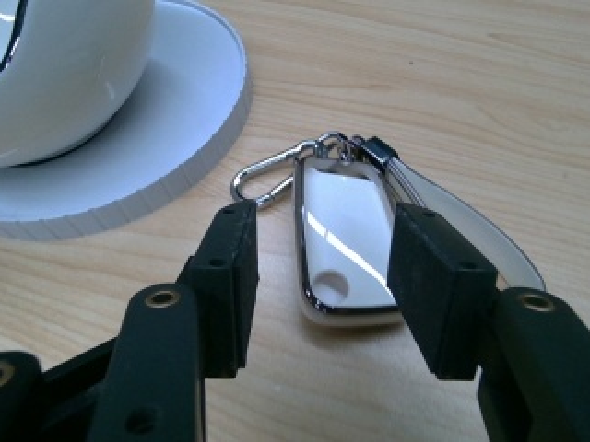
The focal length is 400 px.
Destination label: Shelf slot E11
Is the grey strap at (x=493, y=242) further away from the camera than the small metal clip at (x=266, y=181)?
no
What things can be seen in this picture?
A key fob with a clip and strap, a glossy white rounded object on a round white base, and two black gripper fingers on a wood-grain surface.
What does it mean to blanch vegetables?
Boil them briefly, then cool them in ice water
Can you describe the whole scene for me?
A black two-fingered gripper reaches over a light wood-grain surface, with a pale, silver-edged key fob between its fingers. The fob has a metal clip and a strap attached at its top end. A glossy white rounded object sits on a round white base at the upper left.
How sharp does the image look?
Slightly soft and grainy
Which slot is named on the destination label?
Slot E11
